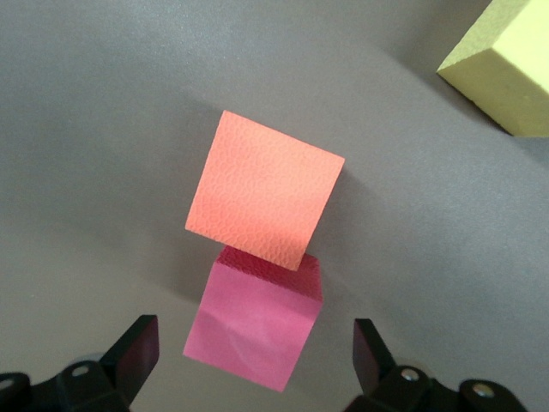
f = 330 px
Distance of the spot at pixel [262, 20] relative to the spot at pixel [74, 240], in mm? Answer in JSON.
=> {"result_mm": 195}
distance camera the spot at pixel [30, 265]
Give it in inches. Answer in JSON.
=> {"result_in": 9.5}
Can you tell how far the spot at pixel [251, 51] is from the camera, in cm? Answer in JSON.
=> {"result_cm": 20.0}
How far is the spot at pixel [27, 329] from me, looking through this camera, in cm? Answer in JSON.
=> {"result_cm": 25.3}
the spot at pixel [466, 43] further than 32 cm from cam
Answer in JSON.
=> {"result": false}
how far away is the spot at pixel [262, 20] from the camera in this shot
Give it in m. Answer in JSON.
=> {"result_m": 0.196}
